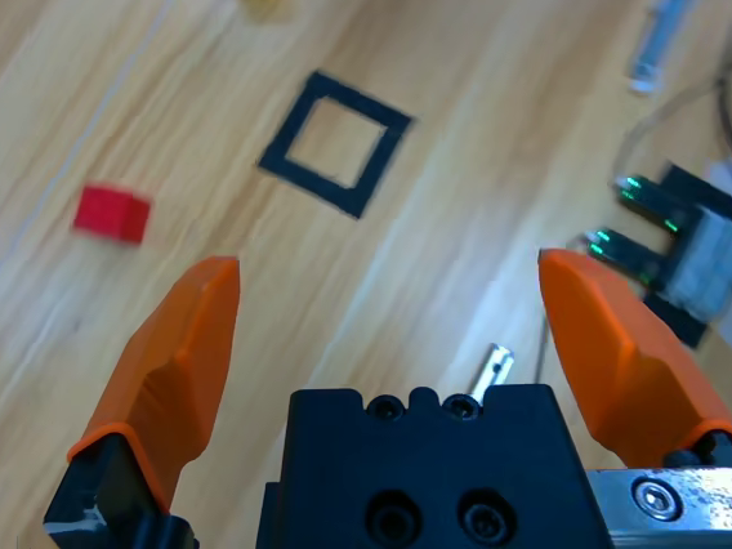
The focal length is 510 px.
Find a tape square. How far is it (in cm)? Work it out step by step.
Position in the image: (335, 143)
Edges: (288, 117), (387, 169)
Size in pixels = sqrt((387 - 288)^2 + (169 - 117)^2) = 112 px
Physical size ≈ 9.9 cm
Distance = focal length * physical size / size in pixels = 510 * 9.9 / 112 = 45.1 cm
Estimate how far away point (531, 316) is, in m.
0.40
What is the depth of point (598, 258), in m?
0.40
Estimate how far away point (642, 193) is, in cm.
40.3
